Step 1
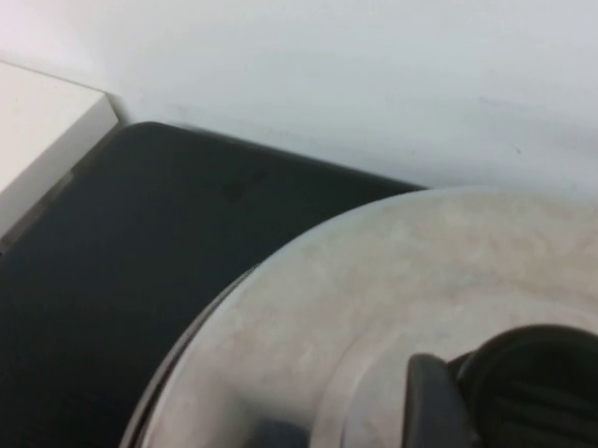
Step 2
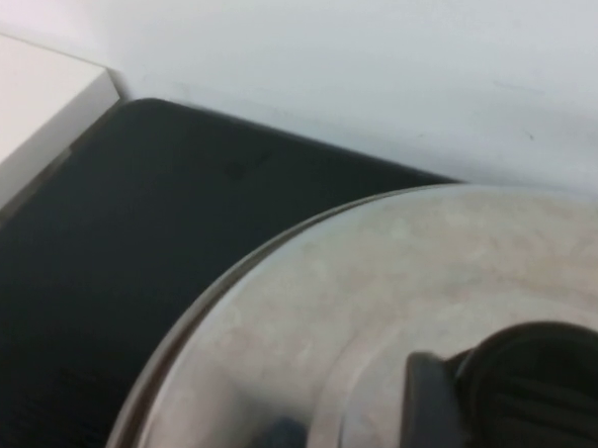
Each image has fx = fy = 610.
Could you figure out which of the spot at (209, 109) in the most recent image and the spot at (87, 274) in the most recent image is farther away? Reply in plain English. Of the spot at (209, 109) in the most recent image and the spot at (87, 274) in the most recent image, the one with the larger depth is the spot at (209, 109) in the most recent image.
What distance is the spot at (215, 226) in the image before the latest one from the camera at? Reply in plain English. In camera coordinates, the spot at (215, 226) in the image before the latest one has a depth of 34.5 cm.
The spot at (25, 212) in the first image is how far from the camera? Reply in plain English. The spot at (25, 212) in the first image lies at roughly 37.6 cm from the camera.
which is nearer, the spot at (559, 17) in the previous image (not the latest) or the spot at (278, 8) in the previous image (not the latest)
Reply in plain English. Comparing the spot at (559, 17) in the previous image (not the latest) and the spot at (278, 8) in the previous image (not the latest), the smaller distance from the camera belongs to the spot at (559, 17) in the previous image (not the latest).
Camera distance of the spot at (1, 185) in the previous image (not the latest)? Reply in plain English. Seen from the camera, the spot at (1, 185) in the previous image (not the latest) lies at a depth of 36.9 cm.
